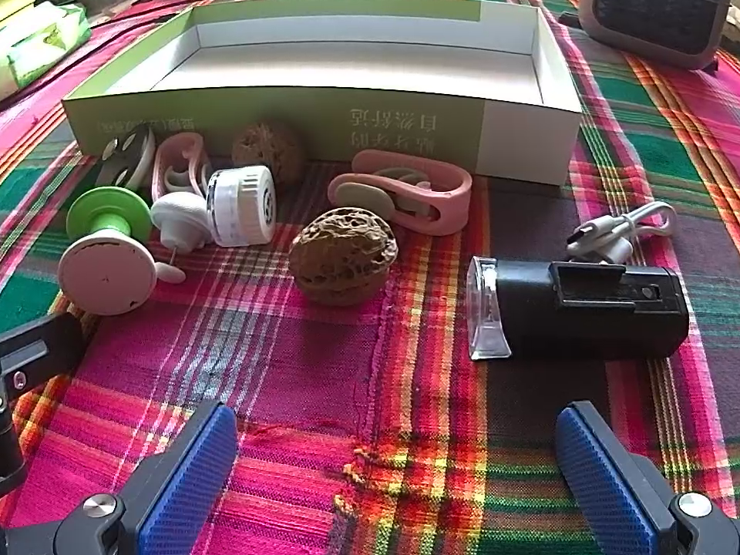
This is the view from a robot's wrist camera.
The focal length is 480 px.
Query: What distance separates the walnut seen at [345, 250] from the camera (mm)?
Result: 129
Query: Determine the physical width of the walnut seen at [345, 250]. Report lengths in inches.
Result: 1.2
